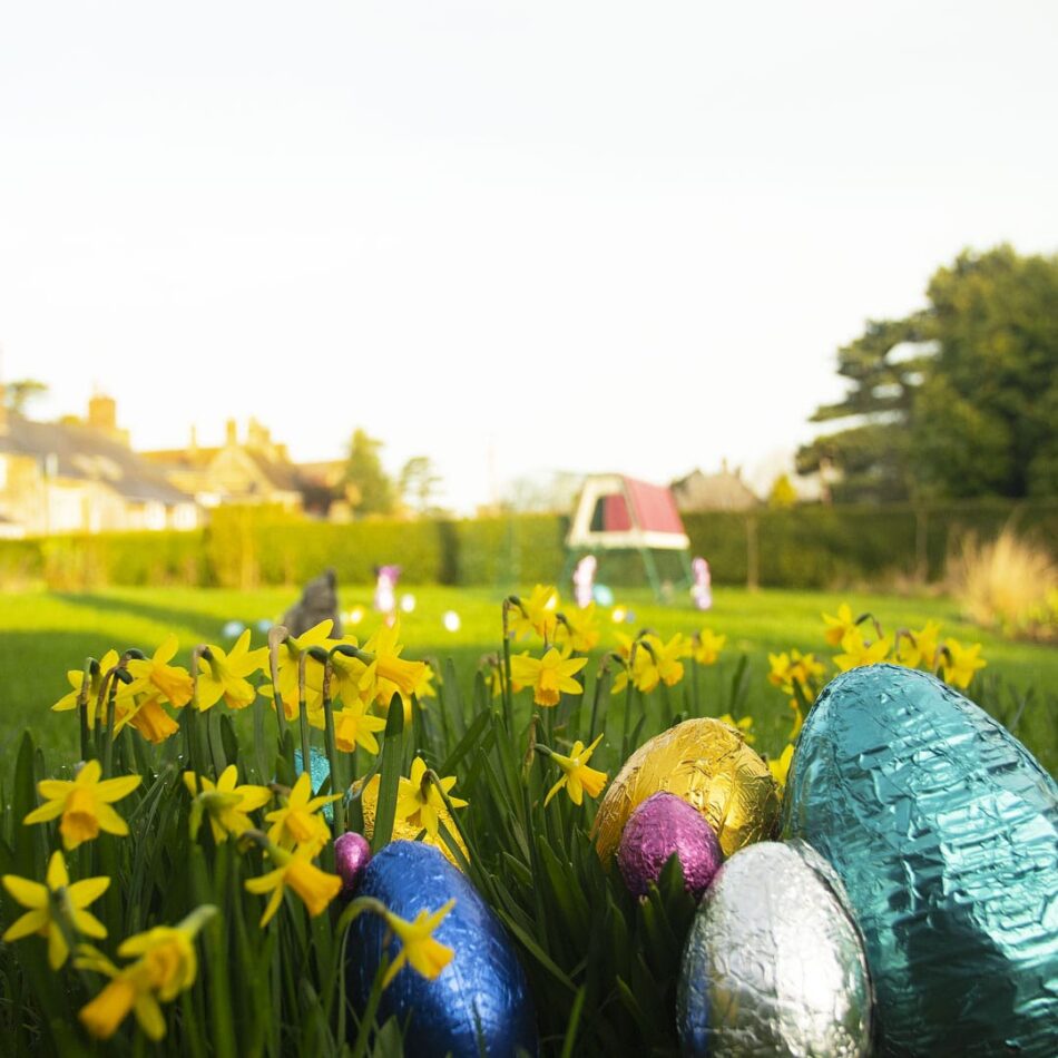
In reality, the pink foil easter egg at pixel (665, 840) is 5 cm wide.
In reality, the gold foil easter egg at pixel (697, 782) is 9 cm wide.
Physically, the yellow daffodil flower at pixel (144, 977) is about 6 cm in length.
